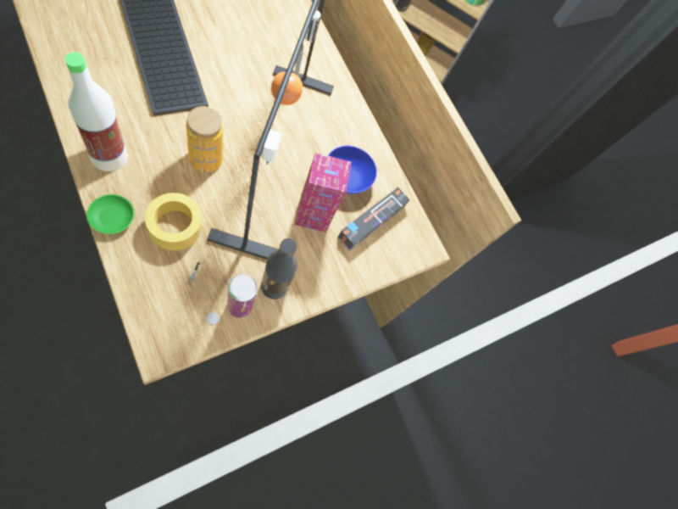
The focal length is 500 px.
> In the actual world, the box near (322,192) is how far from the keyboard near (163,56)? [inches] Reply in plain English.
Looks like 23 inches.
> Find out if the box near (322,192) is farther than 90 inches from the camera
no
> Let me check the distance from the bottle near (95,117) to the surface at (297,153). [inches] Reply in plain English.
About 18 inches.
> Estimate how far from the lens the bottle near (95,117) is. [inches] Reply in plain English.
Estimated at 37 inches.
